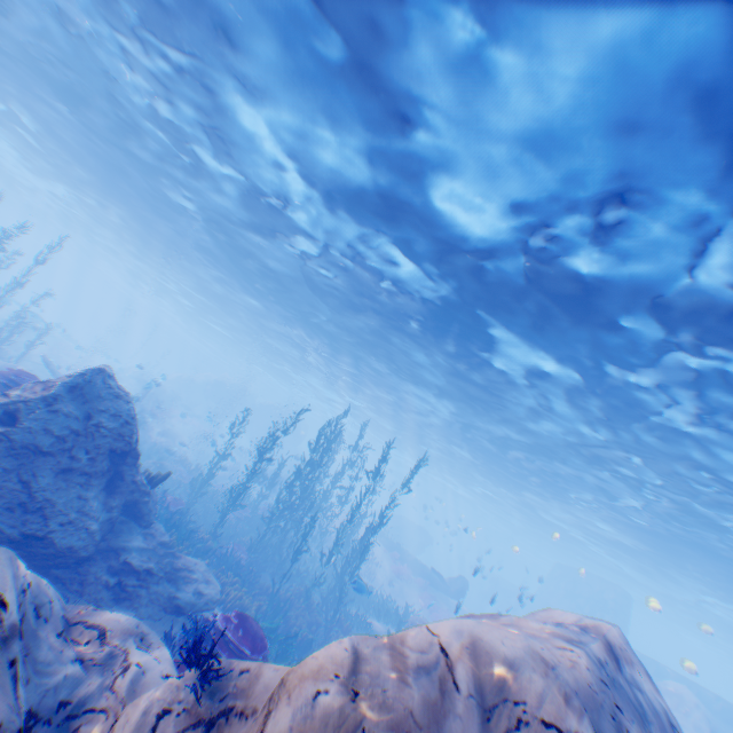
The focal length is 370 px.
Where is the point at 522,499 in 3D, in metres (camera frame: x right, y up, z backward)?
(14.88, -12.70, -34.88)

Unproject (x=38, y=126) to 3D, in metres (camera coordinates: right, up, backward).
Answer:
(-18.26, 13.35, -20.39)

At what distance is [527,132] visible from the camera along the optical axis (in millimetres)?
7098

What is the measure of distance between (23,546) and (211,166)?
44.0 feet

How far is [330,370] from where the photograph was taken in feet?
106

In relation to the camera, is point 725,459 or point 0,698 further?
point 725,459

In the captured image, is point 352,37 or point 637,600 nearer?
point 352,37

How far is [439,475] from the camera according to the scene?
50.1m

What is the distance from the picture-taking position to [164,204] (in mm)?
20172

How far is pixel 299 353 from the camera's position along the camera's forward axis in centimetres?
3297

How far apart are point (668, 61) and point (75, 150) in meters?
26.8

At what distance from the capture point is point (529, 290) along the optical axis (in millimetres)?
10703

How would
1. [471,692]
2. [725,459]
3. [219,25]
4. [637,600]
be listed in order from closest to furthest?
[471,692], [219,25], [725,459], [637,600]

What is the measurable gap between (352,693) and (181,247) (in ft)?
91.2

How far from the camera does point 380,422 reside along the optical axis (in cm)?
3988

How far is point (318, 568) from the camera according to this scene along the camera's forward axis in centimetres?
1944

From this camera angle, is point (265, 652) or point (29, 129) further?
point (29, 129)

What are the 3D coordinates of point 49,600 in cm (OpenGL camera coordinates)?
(-373, -276, -432)

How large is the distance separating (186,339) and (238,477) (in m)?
52.9

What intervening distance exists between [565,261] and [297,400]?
5786 centimetres

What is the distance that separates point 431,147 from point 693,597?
4300cm

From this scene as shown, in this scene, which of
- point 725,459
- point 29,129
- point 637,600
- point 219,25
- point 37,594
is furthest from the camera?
point 637,600

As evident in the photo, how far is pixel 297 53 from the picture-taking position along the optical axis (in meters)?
8.28
